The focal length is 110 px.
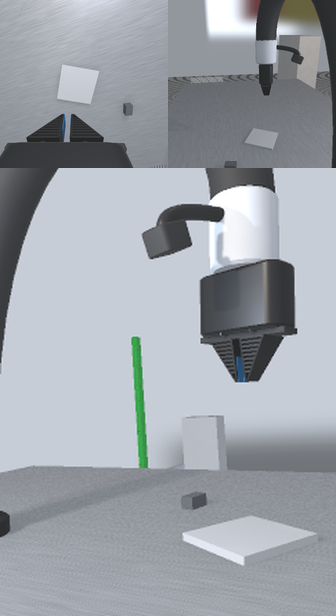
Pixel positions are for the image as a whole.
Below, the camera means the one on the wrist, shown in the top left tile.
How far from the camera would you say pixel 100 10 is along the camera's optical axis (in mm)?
241

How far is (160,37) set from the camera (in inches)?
10.95

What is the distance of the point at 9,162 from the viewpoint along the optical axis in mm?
61

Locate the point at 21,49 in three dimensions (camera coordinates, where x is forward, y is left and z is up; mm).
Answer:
(244, 159, 85)

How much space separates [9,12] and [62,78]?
191 mm

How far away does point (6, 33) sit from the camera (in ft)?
0.746

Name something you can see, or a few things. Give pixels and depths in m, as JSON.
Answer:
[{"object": "block", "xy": [128, 109], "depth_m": 0.316}, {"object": "tile", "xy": [77, 84], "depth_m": 0.282}]

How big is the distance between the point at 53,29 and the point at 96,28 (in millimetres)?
101

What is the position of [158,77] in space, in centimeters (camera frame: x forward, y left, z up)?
(31.3, -19.6, 1.8)

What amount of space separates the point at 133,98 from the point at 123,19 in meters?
0.211

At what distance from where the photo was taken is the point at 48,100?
296 millimetres

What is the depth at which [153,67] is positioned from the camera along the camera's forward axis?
0.990ft

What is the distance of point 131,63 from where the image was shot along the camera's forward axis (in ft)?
0.953

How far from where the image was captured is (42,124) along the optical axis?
1.055 ft
